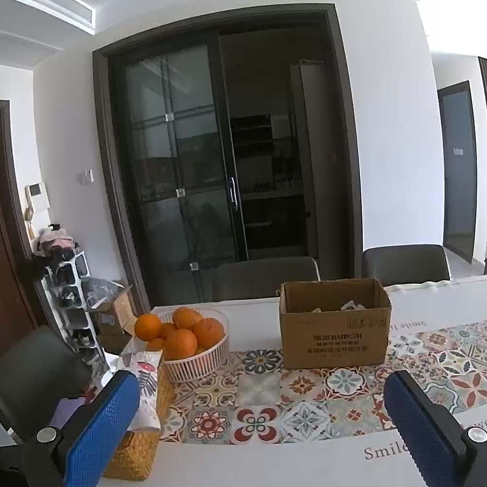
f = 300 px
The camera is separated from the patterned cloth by 601 millimetres.
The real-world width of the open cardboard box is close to 230 millimetres.
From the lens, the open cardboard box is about 590 millimetres away.
